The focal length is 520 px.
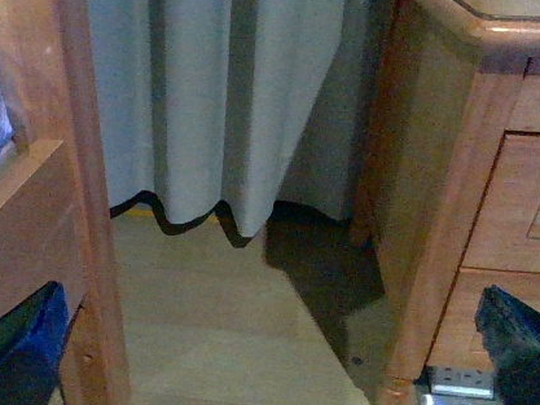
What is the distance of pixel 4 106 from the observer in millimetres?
357

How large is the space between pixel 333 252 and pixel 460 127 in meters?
0.527

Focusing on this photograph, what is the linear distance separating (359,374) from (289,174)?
380 millimetres

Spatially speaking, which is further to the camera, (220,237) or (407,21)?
(220,237)

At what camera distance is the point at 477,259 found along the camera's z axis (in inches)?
20.16

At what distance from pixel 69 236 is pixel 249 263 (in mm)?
507

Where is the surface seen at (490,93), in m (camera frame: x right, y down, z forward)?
(0.171, -0.085, 0.416)

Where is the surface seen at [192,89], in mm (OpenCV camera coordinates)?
(-117, -168, 765)

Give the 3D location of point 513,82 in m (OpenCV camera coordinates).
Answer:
(0.186, -0.092, 0.410)

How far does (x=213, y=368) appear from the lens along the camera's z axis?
0.710 metres

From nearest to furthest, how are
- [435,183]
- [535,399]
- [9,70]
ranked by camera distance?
[535,399] → [9,70] → [435,183]

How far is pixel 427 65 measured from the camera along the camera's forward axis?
54.5cm

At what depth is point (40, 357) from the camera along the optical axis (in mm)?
86

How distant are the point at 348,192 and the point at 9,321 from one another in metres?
0.876

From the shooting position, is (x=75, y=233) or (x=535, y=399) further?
(x=75, y=233)

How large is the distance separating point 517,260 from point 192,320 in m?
0.460

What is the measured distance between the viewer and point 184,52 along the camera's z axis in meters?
0.731

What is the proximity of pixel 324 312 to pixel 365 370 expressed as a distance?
0.117 meters

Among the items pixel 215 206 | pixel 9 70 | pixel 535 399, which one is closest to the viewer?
pixel 535 399

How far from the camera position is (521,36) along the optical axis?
387 millimetres

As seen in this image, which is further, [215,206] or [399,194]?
[215,206]

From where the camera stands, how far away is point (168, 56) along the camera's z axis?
2.445 feet

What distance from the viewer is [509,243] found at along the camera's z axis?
50.2cm
